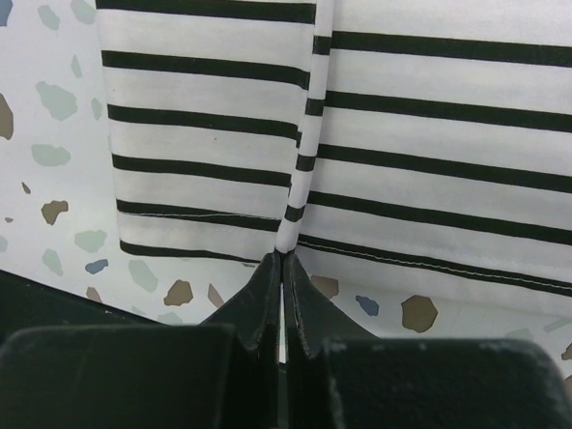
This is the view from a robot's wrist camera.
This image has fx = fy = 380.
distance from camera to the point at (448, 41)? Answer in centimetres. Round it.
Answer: 12 cm
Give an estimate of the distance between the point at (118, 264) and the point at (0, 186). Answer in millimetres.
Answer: 71 mm
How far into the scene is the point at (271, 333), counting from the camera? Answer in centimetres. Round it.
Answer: 8 cm
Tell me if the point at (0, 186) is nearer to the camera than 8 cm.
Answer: no
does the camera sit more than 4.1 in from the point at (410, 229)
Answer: yes
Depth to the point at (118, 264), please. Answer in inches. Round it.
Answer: 7 in
